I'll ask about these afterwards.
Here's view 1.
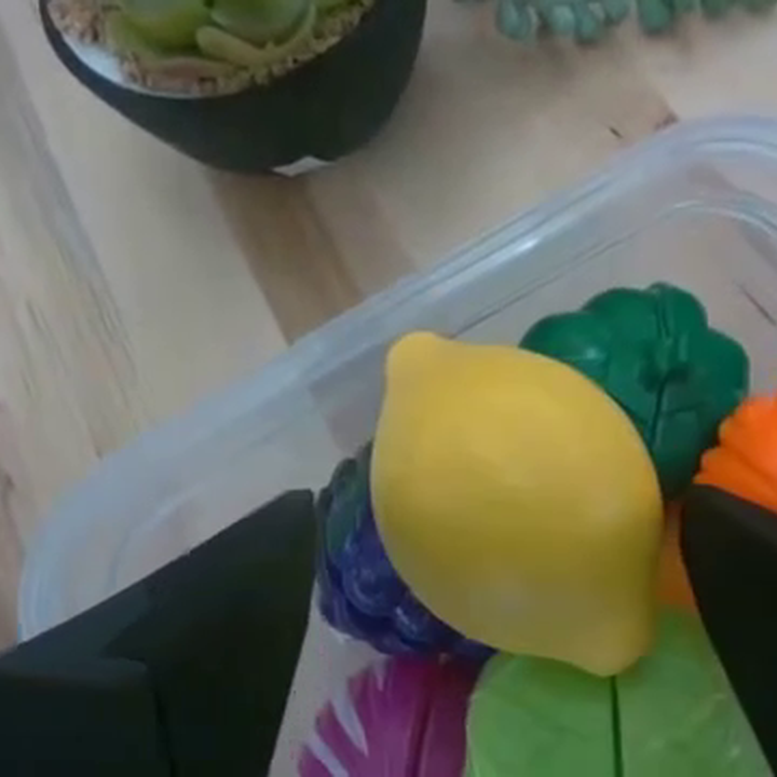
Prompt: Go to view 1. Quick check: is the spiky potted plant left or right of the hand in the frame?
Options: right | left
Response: left

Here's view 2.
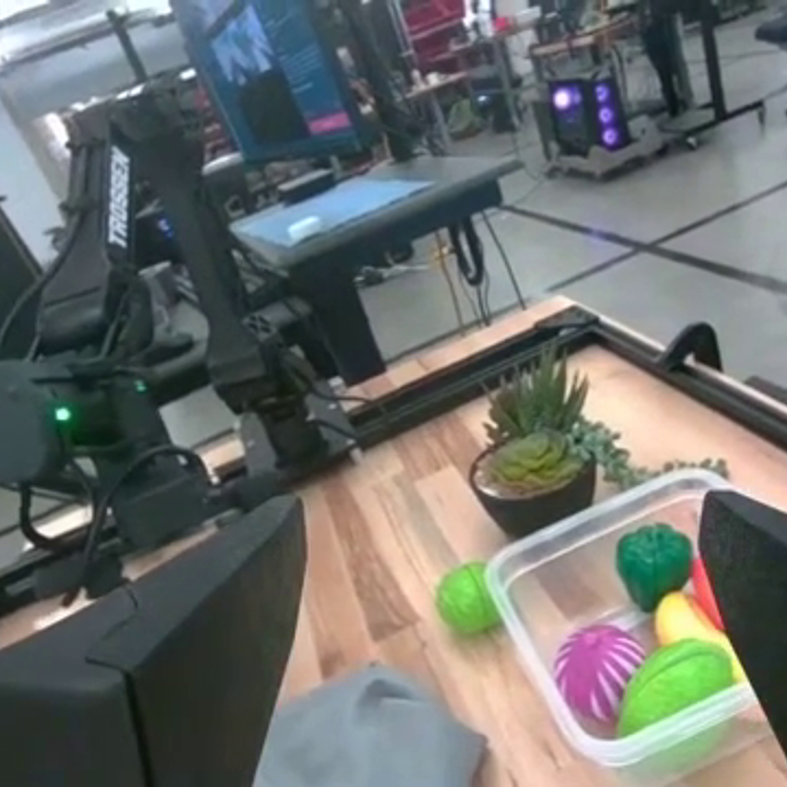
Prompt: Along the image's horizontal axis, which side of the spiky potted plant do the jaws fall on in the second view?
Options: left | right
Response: left

